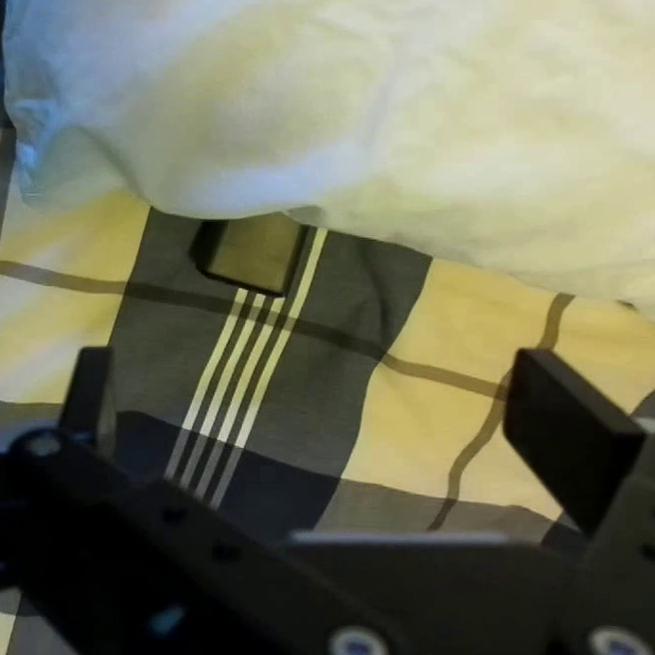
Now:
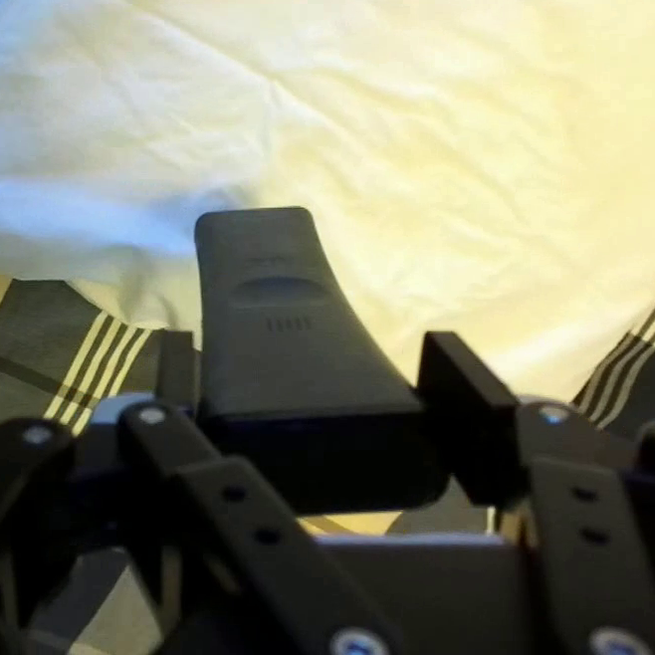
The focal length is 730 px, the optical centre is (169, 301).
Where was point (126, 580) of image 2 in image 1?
[335, 494]
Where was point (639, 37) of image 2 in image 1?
out of view
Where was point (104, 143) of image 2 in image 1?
[258, 18]
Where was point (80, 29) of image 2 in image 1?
out of view
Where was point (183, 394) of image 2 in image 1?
on the gripper
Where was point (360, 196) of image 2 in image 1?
[634, 13]
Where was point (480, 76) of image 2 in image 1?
out of view
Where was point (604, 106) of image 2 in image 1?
out of view
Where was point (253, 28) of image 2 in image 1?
out of view
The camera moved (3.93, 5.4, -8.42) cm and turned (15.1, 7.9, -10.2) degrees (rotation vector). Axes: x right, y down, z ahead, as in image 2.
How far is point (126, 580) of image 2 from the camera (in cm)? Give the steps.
In image 1: (335, 494)
Lens distortion: small
Corrected for the turn = (335, 494) rotated by (-15.1, -7.9, 10.2) degrees = (187, 735)
Disparity in y = 735 - 580 = 155 px
Pixels from centre = 735 - 301 = 434 px
Depth = (focal length * move down - pixels from centre * move ahead) / disparity = (730 * 5.4 - 434 * (-8.42)) / 155 = (3942 - (-3654.28)) / 155 = 7596.28 / 155 = 49.0 cm
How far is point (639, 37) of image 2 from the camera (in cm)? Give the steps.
In image 1: out of view, so can't triangulate
Depth by eye: about 38.3 cm
